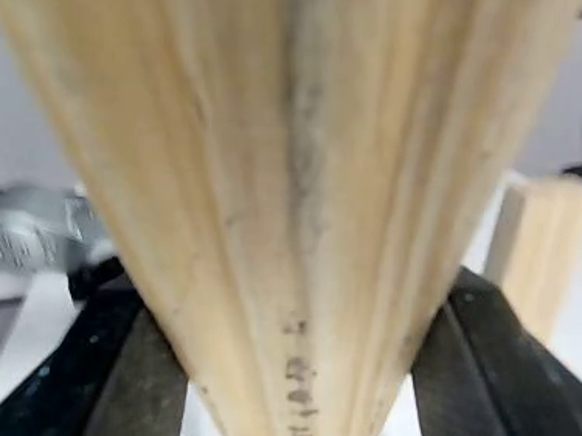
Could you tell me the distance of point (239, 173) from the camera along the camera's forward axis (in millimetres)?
53

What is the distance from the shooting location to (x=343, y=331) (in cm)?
6.9

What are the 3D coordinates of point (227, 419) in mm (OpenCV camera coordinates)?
(-13, 40, 92)

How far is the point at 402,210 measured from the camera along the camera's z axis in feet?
0.184

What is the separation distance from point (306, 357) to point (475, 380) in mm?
26

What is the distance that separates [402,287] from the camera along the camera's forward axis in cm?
6.4

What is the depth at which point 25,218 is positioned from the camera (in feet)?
1.016

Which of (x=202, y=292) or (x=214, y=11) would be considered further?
(x=202, y=292)

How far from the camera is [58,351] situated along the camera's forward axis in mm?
65

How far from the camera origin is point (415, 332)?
7.3 centimetres

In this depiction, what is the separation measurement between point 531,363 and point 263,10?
5.3cm

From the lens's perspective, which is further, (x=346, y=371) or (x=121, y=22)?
(x=346, y=371)

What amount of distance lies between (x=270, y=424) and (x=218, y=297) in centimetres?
3.9

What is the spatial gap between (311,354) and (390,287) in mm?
18

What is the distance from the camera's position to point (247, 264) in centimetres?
6.0

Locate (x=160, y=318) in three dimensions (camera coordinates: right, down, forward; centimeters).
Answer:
(-2.0, 1.5, 7.2)

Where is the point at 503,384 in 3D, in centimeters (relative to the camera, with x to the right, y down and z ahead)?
(2.7, 2.1, 5.8)

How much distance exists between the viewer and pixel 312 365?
0.075m

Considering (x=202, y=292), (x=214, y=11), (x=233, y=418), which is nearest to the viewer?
(x=214, y=11)

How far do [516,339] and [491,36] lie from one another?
0.040 meters

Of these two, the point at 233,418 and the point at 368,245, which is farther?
the point at 233,418

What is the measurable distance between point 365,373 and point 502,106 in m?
0.049

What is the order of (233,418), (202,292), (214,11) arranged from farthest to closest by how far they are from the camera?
(233,418), (202,292), (214,11)
